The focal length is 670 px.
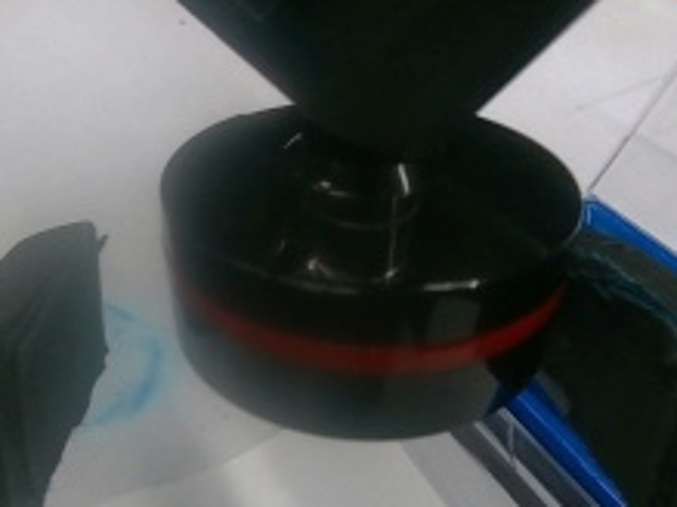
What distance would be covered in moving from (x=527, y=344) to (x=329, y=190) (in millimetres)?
30

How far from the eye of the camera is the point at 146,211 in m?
0.224

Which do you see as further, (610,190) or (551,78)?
(551,78)

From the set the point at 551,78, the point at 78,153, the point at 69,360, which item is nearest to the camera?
the point at 69,360

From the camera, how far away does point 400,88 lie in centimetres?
5.5

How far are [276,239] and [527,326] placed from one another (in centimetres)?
3.1

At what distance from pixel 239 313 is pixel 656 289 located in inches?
1.89

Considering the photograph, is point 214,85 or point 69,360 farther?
point 214,85

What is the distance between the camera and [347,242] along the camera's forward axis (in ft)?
0.242

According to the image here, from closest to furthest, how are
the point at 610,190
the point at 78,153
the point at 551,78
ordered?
1. the point at 78,153
2. the point at 610,190
3. the point at 551,78

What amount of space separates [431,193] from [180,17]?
0.938 ft

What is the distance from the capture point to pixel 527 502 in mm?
166

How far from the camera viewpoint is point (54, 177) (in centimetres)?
23.2

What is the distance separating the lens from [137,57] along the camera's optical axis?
299 millimetres

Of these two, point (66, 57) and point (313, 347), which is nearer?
point (313, 347)

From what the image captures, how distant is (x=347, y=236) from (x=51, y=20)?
0.303 metres

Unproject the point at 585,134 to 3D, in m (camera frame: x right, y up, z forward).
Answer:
(0.102, 0.050, 0.293)

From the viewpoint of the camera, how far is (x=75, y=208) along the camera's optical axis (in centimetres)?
22.1

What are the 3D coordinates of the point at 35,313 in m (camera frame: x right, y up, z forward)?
(-0.033, -0.007, 0.070)

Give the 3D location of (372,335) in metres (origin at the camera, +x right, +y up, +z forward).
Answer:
(0.003, -0.009, 0.073)

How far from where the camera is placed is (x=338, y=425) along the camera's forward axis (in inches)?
3.14

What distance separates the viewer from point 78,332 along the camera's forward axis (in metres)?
0.081

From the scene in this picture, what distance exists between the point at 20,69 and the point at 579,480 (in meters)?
0.265
